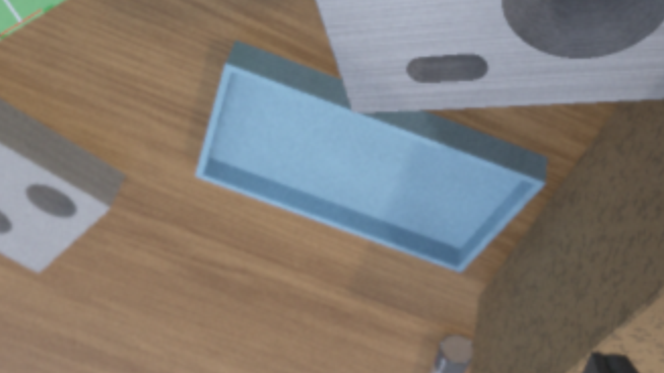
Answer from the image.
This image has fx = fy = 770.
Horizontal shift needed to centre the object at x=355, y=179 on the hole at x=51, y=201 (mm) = 121
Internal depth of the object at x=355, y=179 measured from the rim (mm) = 8
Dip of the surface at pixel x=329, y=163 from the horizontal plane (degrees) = 0
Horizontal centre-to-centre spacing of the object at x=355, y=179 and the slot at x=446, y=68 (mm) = 88
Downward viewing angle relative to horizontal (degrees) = 38
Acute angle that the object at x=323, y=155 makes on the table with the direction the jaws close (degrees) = 15
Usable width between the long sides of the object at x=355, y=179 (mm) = 54
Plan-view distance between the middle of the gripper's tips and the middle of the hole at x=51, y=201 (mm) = 168
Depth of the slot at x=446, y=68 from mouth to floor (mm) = 8
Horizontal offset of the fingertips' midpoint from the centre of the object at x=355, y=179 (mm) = 80
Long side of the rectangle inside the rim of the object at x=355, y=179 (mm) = 96
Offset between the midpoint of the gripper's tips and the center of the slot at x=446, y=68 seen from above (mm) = 17
